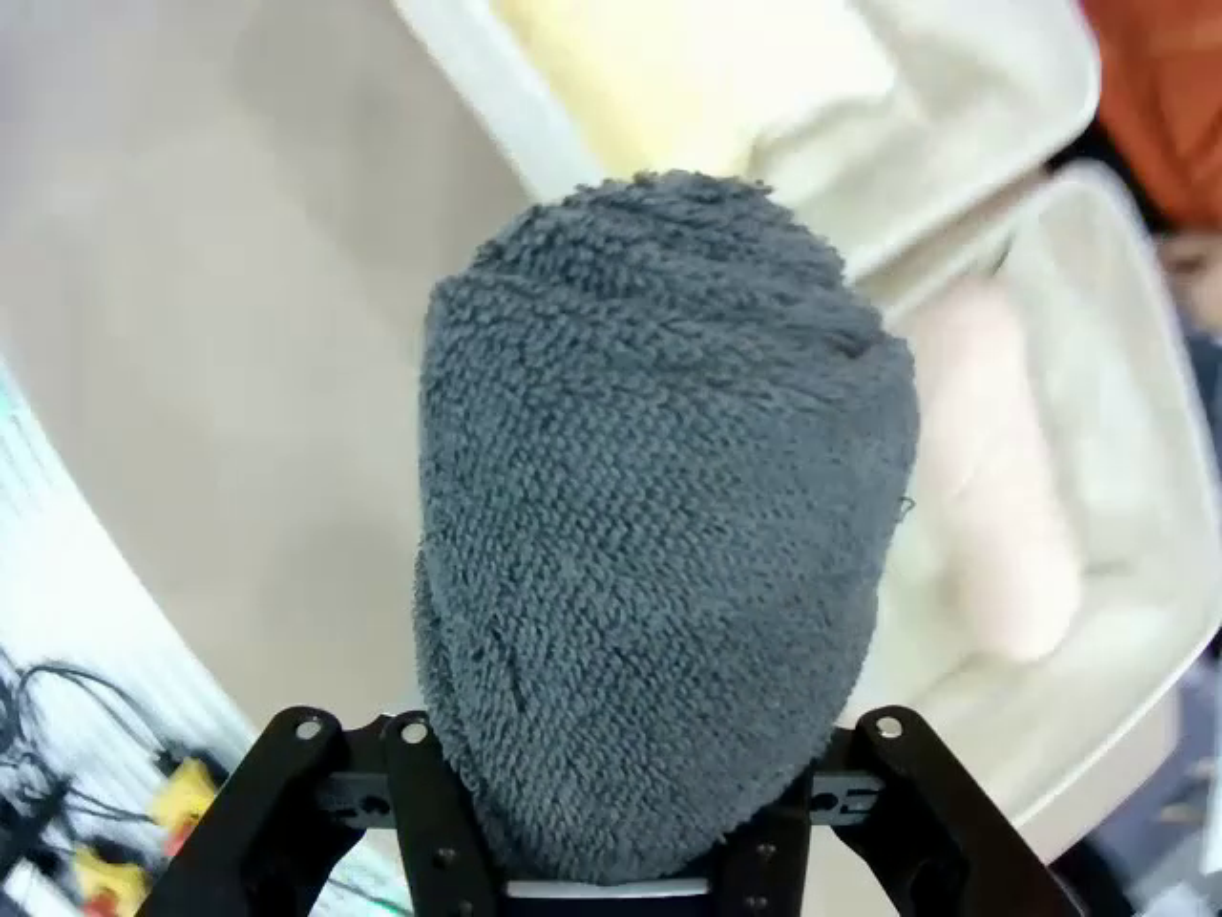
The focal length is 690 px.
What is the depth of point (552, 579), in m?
0.08
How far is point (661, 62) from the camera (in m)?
0.31
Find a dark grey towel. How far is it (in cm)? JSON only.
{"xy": [673, 415], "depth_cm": 7.3}
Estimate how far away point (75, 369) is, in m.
0.32
